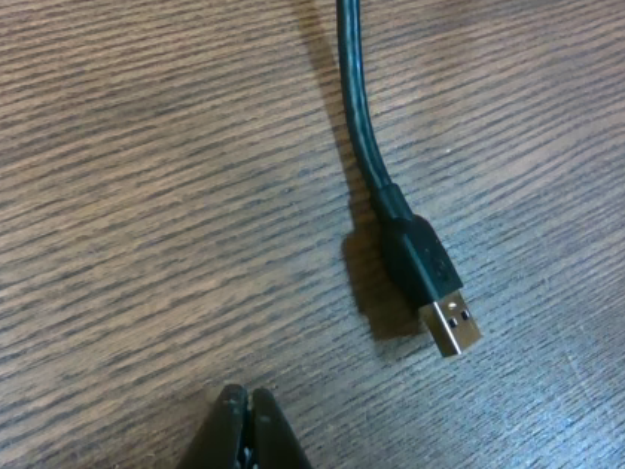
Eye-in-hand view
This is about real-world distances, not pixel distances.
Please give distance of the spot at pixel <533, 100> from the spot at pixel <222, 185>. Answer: About 10.0 cm apart.
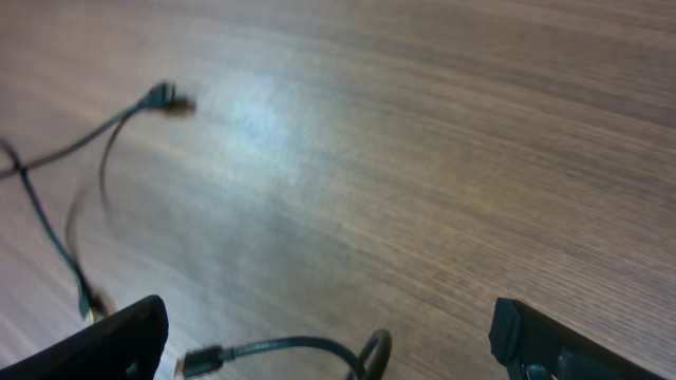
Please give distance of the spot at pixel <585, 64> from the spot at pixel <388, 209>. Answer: About 17.1 cm apart.
